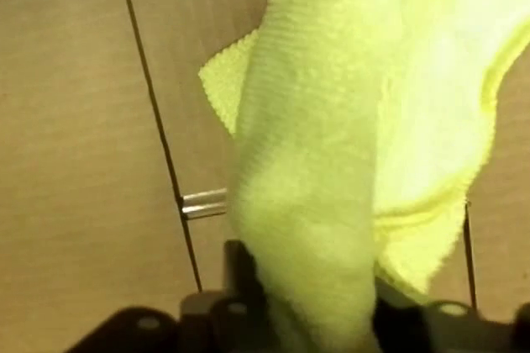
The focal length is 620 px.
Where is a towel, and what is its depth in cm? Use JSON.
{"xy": [361, 120], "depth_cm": 13.6}
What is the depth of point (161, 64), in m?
0.240
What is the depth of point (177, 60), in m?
0.238
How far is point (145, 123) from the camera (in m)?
0.247
